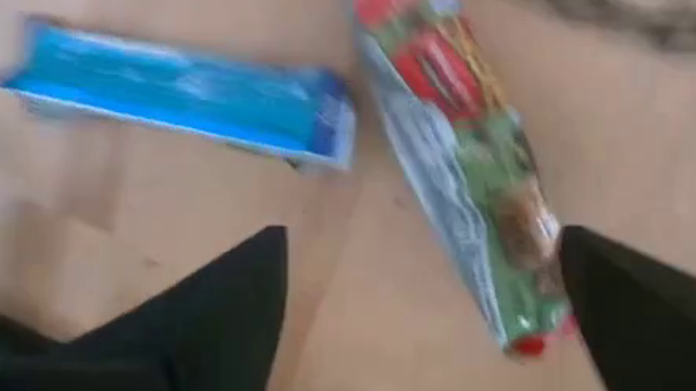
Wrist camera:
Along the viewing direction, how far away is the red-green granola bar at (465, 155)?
Approximately 0.152 meters.

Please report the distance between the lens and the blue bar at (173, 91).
Estimated at 0.167 meters.

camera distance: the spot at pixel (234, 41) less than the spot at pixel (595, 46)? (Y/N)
N

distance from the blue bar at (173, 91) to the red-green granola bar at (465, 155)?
Best guess: 0.096 meters.

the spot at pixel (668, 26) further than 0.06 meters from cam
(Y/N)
Y

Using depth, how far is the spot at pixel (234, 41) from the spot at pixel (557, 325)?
Looks like 0.150 meters.

